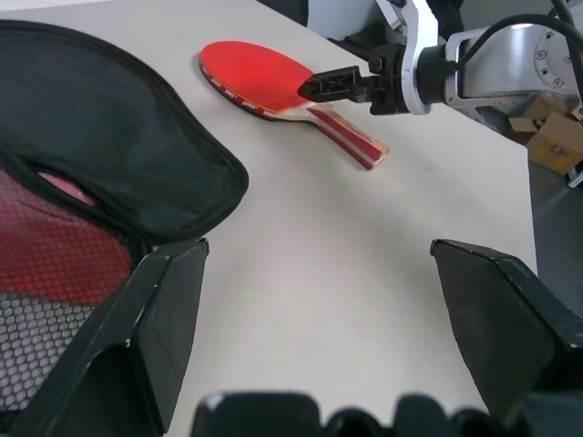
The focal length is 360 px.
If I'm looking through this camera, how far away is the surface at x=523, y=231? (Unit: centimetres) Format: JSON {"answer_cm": 40.2}
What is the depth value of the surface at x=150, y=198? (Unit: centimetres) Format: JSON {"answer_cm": 23.5}
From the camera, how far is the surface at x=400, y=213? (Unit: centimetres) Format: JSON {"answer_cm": 34.4}
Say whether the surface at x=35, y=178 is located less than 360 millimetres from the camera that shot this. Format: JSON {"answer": true}
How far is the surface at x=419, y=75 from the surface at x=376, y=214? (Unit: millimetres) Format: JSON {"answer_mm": 123}
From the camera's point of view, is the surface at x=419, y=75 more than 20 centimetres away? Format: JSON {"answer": true}
